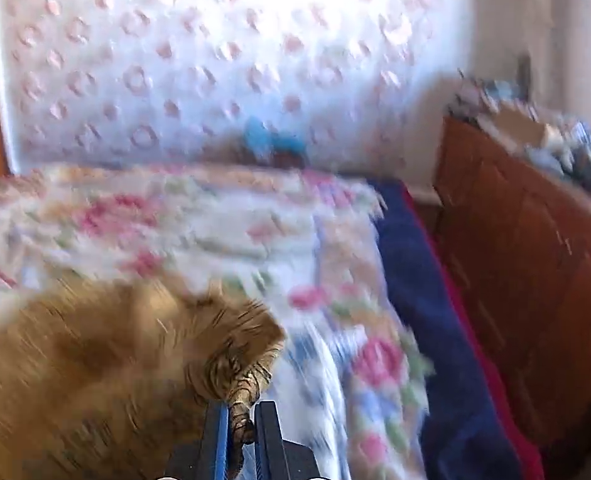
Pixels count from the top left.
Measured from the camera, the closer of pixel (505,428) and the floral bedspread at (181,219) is pixel (505,428).
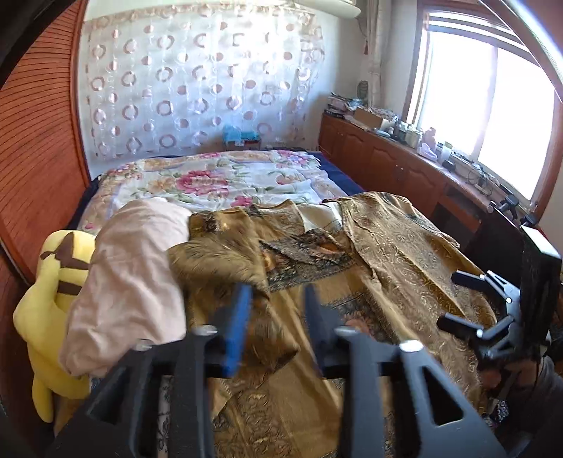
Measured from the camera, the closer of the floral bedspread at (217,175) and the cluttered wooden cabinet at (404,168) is the floral bedspread.
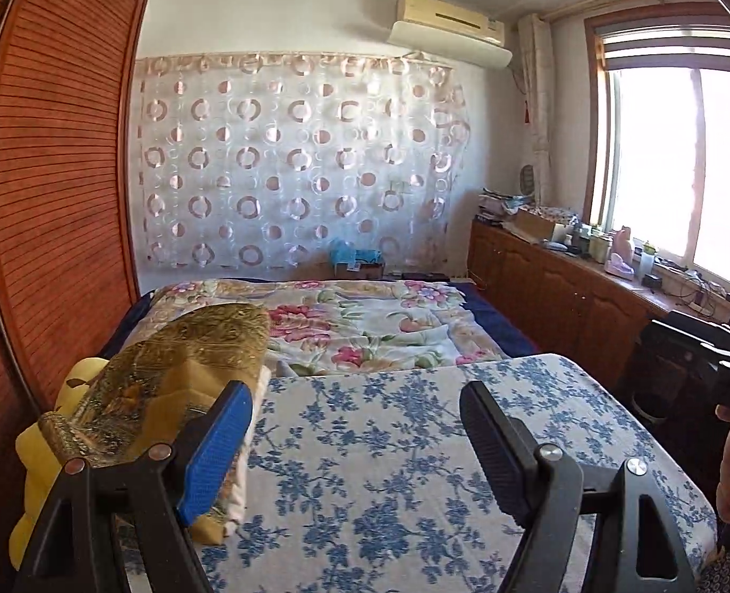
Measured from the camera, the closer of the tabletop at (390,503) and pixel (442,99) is the tabletop at (390,503).
